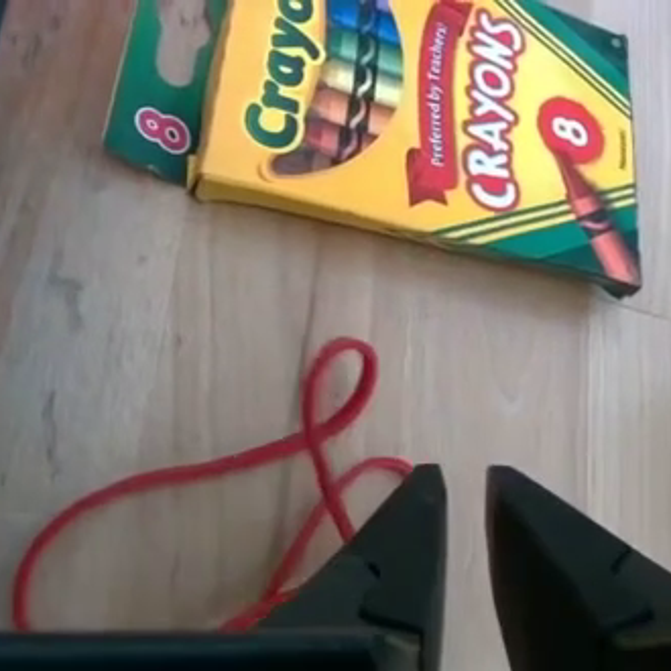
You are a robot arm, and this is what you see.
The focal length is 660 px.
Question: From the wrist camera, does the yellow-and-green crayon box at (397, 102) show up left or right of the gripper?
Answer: left

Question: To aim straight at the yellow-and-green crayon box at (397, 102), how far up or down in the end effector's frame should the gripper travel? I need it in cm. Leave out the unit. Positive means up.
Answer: +6.1

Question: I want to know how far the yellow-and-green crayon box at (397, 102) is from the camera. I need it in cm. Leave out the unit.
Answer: 13.6

